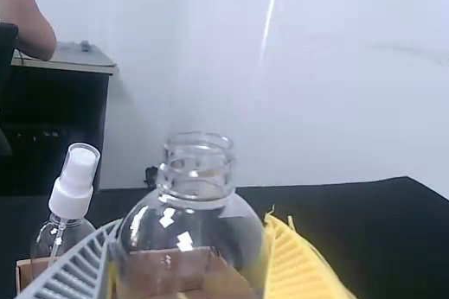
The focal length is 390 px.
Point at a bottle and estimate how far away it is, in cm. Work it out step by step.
Pixel: (190, 250)
Edge pixels: (111, 251), (267, 251)
Apparent size = 267 - 111 = 156 px
Physical size ≈ 4.4 cm
Depth = focal length * physical size / apparent size = 390 * 4.4 / 156 = 11.0 cm
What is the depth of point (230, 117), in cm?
126.6
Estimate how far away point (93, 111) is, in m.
1.623
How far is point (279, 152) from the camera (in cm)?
105.0
